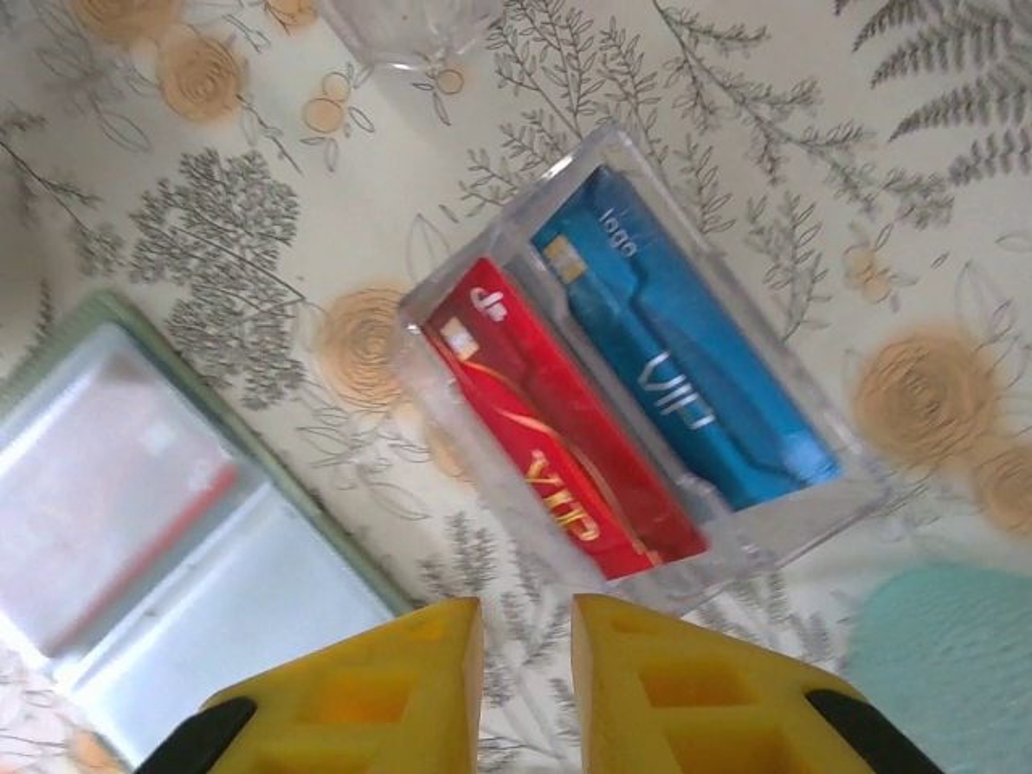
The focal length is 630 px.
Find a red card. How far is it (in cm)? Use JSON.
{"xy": [518, 378], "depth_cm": 16.5}
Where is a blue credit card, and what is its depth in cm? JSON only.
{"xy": [650, 315], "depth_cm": 15.0}
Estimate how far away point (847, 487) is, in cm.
13.7
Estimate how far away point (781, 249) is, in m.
0.197
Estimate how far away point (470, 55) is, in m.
0.201
